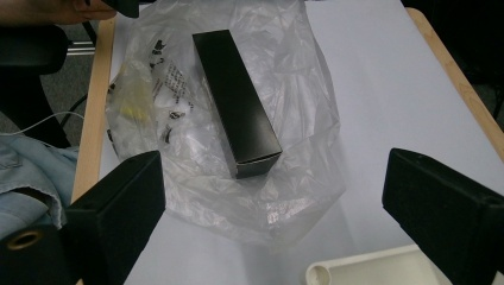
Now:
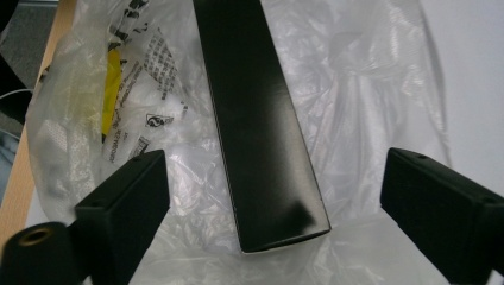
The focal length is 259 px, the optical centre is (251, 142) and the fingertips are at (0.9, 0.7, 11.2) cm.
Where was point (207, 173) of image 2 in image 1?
[210, 144]
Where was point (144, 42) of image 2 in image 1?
[164, 68]
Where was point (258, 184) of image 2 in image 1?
[242, 132]
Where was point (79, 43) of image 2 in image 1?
[132, 69]
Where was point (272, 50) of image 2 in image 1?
[244, 69]
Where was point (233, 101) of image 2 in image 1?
[224, 93]
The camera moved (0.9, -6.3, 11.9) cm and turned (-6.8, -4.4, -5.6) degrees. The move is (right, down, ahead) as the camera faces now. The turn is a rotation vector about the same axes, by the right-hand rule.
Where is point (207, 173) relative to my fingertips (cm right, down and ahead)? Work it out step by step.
Same point in image 1: (210, 144)
Lens distortion: small
With the camera's turn undone = (210, 144) rotated by (6.8, 4.4, 5.6) degrees = (231, 110)
Disparity in y = 110 - 173 = -63 px
Pixels from centre = 110 - 142 = -32 px
Depth = (focal length * move down - pixels from centre * move ahead) / disparity = (259 * (-6.3) - (-32) * 11.9) / (-63) = (-1631.7 - (-380.8)) / (-63) = -1250.9 / (-63) = 19.9 cm
Right of the camera = (x - centre x) * depth / focal length = (207 - 251) * 19.9 / 259 = -3.4 cm
Down from the camera = (y - centre y) * depth / focal length = (173 - 142) * 19.9 / 259 = 2.4 cm
From the fingertips = (right, down, depth) - fingertips = (-3.4, 2.4, 19.9) - (0.9, 0.7, 11.2) = (-4.3, 1.7, 8.7) cm
Between the fingers? no
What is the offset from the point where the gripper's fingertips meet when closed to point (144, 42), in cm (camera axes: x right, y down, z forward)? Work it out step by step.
Same point in image 1: (164, 68)
Lens distortion: small
With the camera's turn undone = (164, 68) rotated by (6.8, 4.4, 5.6) degrees = (192, 28)
Disparity in x = 192 - 144 = 48 px
Pixels from centre = 192 - 251 = -59 px
Depth = (focal length * move right - pixels from centre * move ahead) / disparity = (259 * 0.9 - (-59) * 11.9) / 48 = (233.1 - (-702.1)) / 48 = 935.2 / 48 = 19.5 cm
Right of the camera = (x - centre x) * depth / focal length = (144 - 251) * 19.5 / 259 = -8.1 cm
Down from the camera = (y - centre y) * depth / focal length = (42 - 142) * 19.5 / 259 = -7.5 cm
From the fingertips = (right, down, depth) - fingertips = (-8.1, -7.5, 19.5) - (0.9, 0.7, 11.2) = (-9.0, -8.2, 8.3) cm
Between the fingers? no
